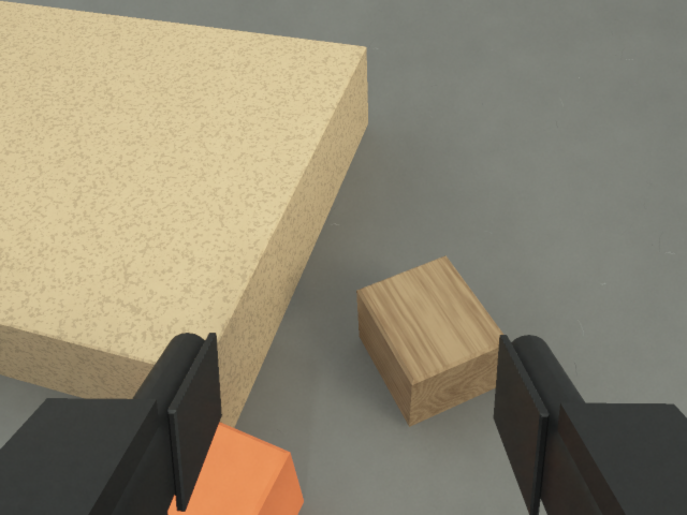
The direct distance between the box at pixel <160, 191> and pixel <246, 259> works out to 5.7 cm.
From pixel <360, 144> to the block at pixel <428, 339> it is 16.2 cm.
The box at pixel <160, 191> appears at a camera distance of 27.4 cm.
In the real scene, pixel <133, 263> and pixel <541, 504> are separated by 17.8 cm, point to point.
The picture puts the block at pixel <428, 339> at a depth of 23.7 cm.
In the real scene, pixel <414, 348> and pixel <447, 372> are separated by 1.5 cm, point to point.
